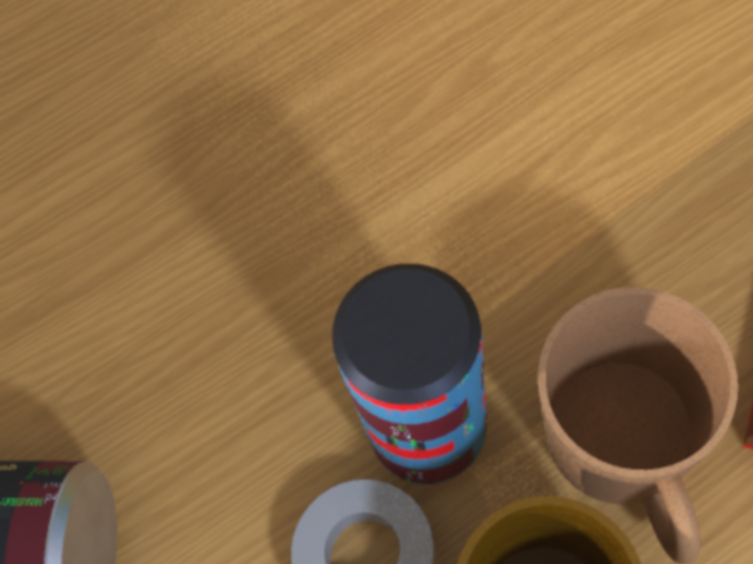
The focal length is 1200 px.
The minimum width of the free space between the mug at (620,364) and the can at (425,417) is 2.1 cm.
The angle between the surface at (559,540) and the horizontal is 85 deg.
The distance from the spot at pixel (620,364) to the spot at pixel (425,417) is 14.7 cm.
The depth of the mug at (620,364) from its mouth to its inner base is 7.4 cm.
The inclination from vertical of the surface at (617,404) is 90 deg.
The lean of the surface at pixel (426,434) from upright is 0 deg.
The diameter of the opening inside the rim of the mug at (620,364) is 7.2 cm.
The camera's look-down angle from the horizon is 67 deg.
